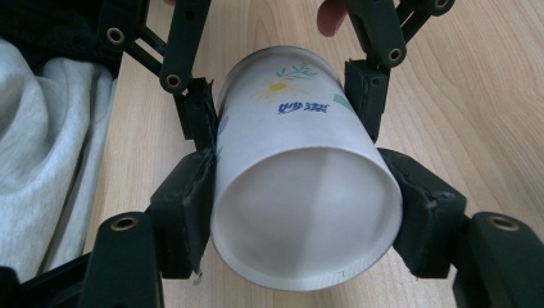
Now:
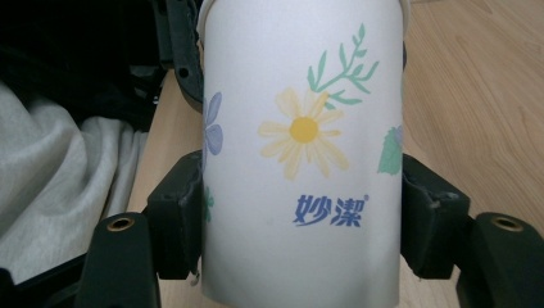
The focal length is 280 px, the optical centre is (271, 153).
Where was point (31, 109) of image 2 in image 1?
out of view
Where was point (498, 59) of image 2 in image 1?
out of view
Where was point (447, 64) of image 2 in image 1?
out of view
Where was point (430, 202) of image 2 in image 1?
on the gripper
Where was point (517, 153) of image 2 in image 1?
out of view
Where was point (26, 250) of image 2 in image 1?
out of view
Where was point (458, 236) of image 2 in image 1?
on the gripper
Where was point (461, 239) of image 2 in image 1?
on the gripper
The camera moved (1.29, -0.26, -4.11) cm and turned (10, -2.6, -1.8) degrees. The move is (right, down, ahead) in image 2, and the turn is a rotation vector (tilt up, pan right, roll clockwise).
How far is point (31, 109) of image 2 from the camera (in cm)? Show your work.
Match in image 1: out of view, so can't triangulate
Depth ≈ 27.2 cm
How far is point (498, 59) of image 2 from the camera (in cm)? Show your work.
Match in image 1: out of view, so can't triangulate
Depth ≈ 28.2 cm
